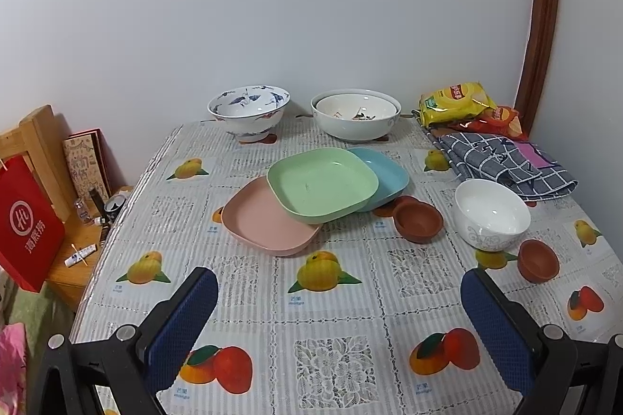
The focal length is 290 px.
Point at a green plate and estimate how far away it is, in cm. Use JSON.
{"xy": [320, 185], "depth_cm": 43.6}
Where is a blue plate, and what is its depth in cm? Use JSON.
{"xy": [393, 179], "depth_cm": 49.0}
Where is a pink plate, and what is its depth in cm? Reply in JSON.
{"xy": [254, 216], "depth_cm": 42.0}
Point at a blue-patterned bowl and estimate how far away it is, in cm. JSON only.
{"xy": [251, 106], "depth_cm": 65.9}
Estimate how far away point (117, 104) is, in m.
0.616
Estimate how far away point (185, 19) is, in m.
0.538
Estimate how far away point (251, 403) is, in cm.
21.6
